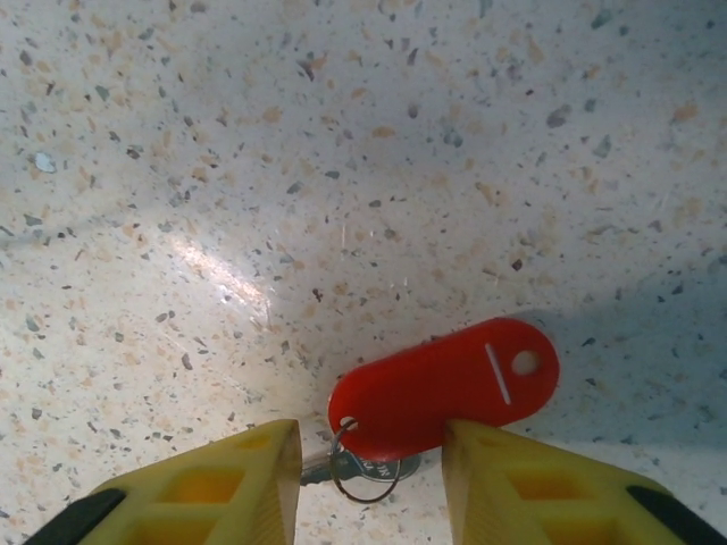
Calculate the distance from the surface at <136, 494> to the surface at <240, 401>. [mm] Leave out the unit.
40
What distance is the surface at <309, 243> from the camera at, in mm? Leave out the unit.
91
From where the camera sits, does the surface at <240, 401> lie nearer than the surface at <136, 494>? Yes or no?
No
